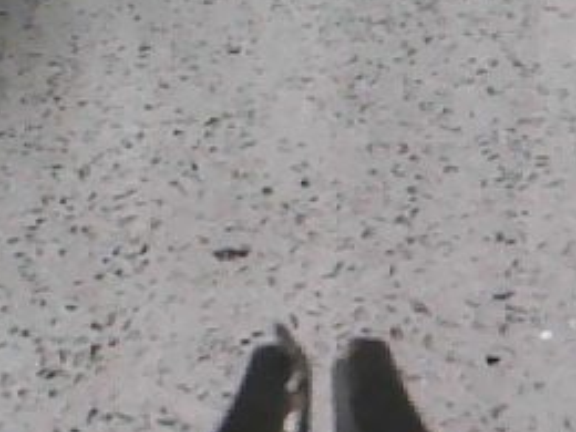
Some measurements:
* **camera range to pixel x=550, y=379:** 0.169 m
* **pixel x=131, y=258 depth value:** 0.194 m
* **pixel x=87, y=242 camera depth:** 0.197 m
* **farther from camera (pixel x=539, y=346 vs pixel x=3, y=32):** pixel x=3, y=32
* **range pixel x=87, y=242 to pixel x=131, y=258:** 0.010 m
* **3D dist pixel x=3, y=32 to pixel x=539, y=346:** 0.146 m
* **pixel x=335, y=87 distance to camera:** 0.230 m
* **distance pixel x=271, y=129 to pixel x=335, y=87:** 0.020 m
